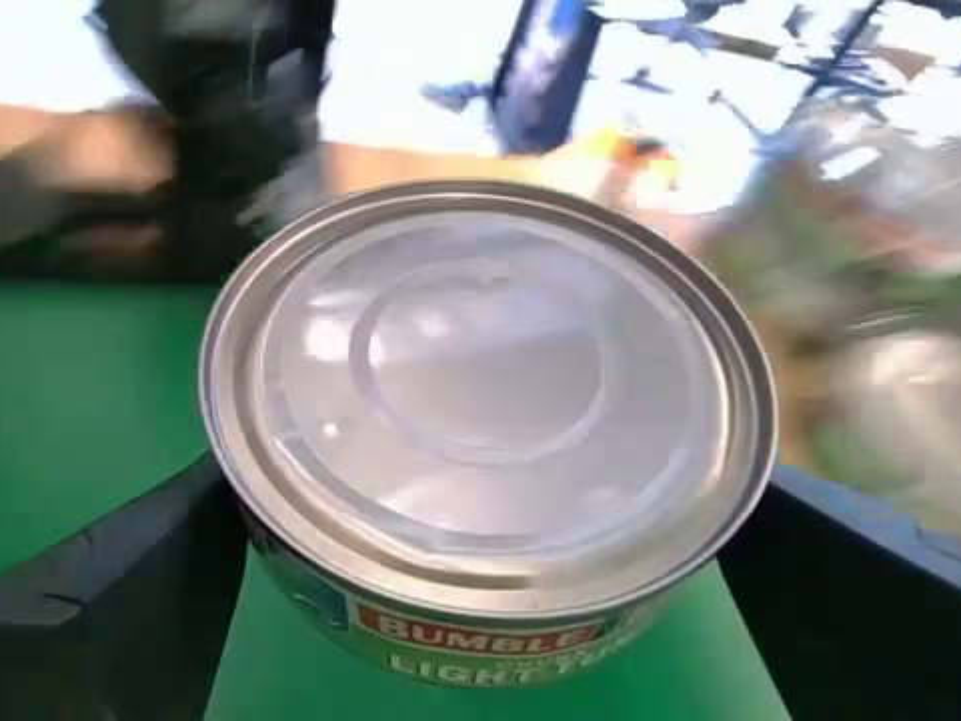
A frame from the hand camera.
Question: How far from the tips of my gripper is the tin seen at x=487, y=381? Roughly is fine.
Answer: 2 cm

